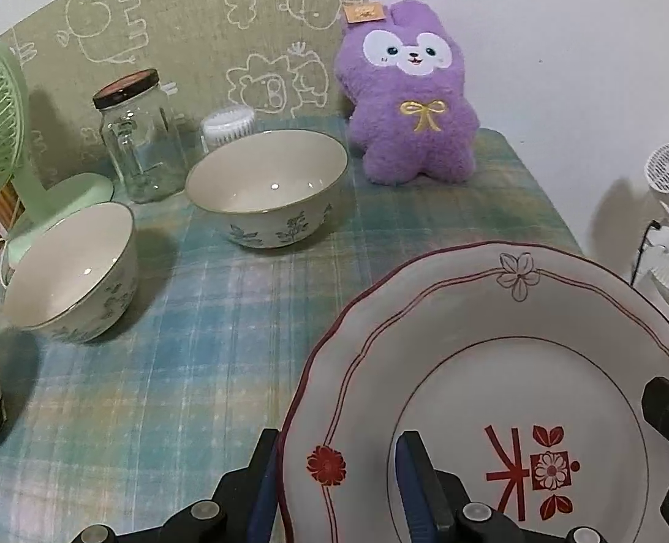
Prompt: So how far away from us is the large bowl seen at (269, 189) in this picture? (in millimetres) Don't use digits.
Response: Three hundred twenty-three millimetres.

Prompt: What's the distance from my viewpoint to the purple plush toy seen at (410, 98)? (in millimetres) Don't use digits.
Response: Three hundred twenty-eight millimetres.

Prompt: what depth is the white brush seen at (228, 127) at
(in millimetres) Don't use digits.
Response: Three hundred thirty-seven millimetres.

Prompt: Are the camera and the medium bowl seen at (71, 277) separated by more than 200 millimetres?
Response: Yes.

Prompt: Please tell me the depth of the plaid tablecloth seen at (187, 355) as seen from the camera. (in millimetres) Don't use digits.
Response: Two hundred forty-six millimetres.

